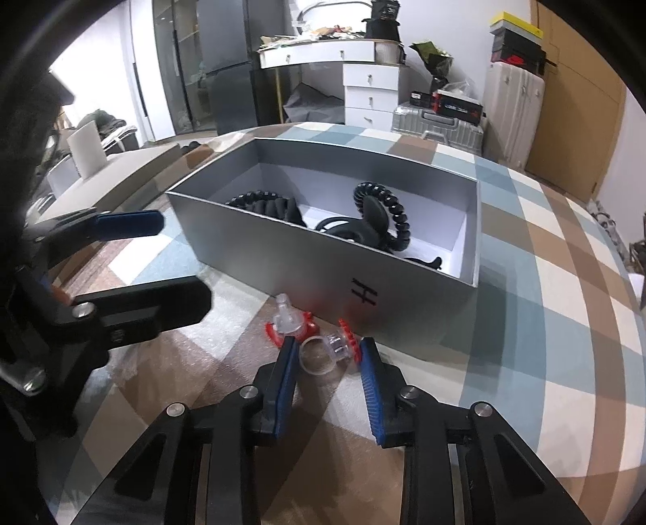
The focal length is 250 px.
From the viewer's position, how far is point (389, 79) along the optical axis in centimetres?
103.7

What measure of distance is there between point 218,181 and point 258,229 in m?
0.094

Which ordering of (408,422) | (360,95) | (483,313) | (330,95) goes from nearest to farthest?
(408,422), (483,313), (360,95), (330,95)

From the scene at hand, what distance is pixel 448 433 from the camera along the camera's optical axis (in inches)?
2.42

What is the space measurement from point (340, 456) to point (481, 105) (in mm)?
1324

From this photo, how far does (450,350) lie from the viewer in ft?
0.415

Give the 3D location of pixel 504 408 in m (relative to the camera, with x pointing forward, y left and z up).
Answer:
(0.100, -0.097, -0.072)

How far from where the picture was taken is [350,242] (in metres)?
0.091

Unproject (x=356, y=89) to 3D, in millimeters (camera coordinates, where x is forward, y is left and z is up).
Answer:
(1163, -157, 1147)

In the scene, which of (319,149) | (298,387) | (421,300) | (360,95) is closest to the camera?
(421,300)

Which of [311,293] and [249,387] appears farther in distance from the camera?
[311,293]

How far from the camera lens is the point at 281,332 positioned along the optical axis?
123mm

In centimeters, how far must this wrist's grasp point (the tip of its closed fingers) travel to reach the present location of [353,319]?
2.0

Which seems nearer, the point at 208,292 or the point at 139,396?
the point at 208,292

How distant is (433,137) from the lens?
3.297ft

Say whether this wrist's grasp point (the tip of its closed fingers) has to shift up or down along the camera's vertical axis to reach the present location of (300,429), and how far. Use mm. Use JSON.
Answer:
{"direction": "down", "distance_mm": 34}

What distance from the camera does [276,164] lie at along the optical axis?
19.5 centimetres

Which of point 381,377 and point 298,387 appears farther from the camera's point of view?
point 298,387

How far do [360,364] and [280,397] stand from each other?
0.152ft

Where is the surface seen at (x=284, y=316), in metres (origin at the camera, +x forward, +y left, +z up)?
(0.123, 0.023, -0.018)

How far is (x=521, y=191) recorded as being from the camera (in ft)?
0.838

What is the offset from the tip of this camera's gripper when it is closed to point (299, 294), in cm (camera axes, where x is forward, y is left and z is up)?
(0.5, 1.8, 2.9)

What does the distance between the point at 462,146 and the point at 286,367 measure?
1299mm

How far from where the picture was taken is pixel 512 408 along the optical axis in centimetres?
9.9

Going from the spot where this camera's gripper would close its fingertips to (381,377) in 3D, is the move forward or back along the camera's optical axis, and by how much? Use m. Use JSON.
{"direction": "back", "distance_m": 0.042}

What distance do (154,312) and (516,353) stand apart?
186 millimetres

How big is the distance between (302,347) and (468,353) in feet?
0.313
